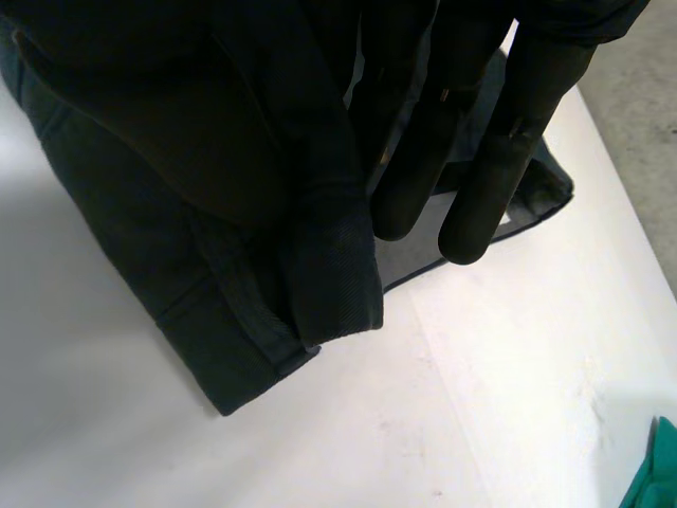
The z-distance from the camera to the spot at (625, 456) is 0.324 metres.
The camera sees the spot at (120, 465) at a depth of 0.125 metres.
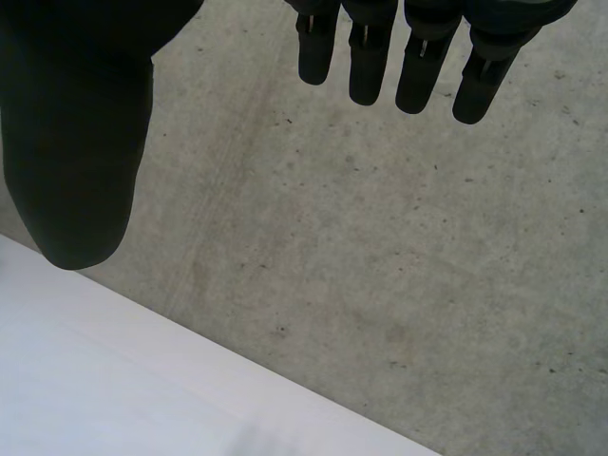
The z-distance from the camera to the spot at (106, 426) is 0.392 metres.
The camera sees the spot at (300, 274) at a depth of 0.670 metres.
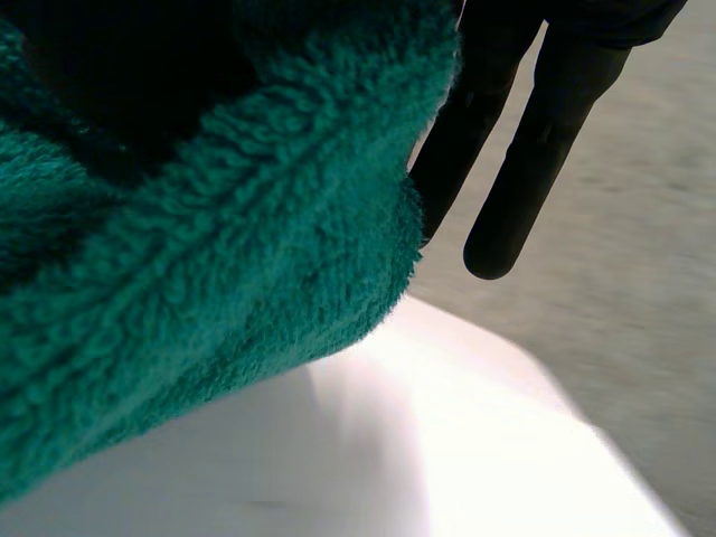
The z-distance from the camera to the spot at (621, 335) is 0.534 metres.
The camera sees the spot at (435, 327) at a depth of 0.454 metres.
